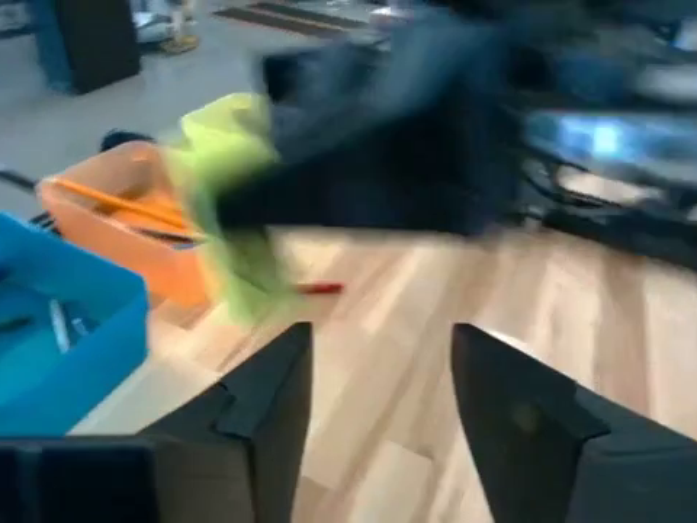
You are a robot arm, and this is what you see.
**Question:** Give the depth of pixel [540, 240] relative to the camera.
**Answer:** It's 21.0 inches away.

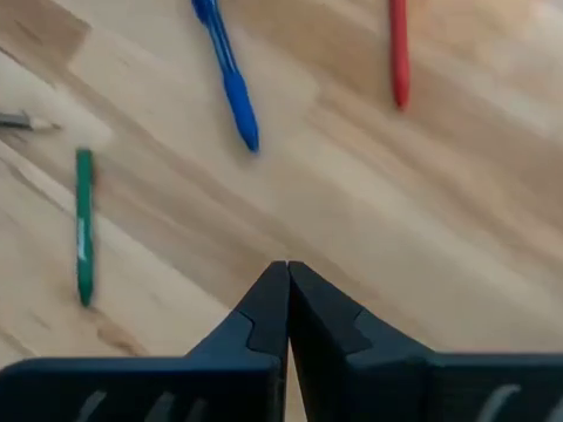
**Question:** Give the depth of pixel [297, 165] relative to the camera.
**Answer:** It's 8.1 inches away.

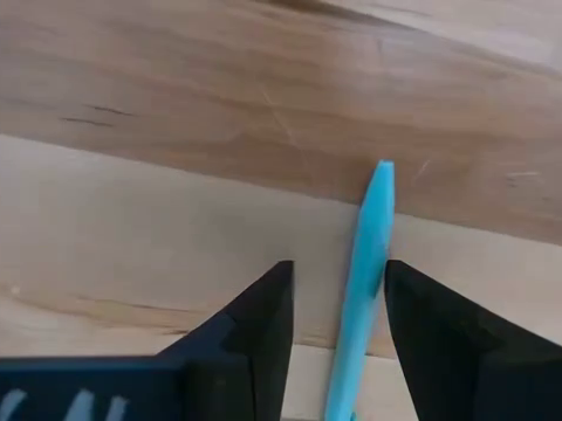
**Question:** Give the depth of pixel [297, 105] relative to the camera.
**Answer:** It's 3.8 inches away.

